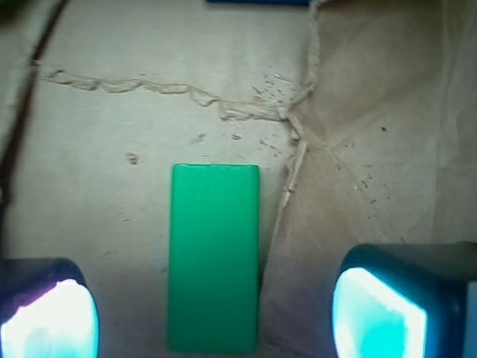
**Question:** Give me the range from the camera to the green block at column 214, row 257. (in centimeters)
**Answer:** 10.2 cm

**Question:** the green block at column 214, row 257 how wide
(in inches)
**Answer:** 1.1 in

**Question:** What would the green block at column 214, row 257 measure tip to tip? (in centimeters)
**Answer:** 6.0 cm

